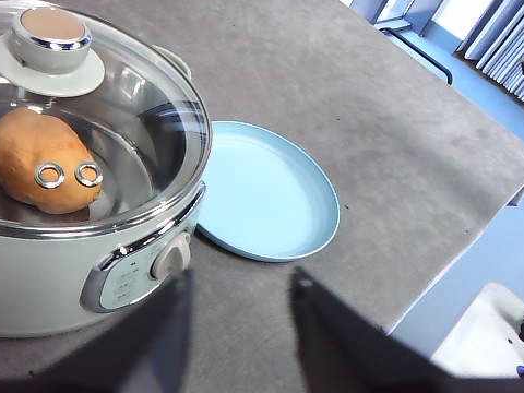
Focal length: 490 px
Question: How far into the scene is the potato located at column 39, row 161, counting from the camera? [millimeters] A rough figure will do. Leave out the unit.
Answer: 358

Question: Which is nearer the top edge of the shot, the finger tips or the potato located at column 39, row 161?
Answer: The potato located at column 39, row 161.

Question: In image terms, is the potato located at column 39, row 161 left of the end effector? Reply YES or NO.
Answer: YES.

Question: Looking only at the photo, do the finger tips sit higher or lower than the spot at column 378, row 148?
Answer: Lower.

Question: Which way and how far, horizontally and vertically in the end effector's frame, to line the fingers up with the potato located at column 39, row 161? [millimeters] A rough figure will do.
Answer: 146 left, 38 down

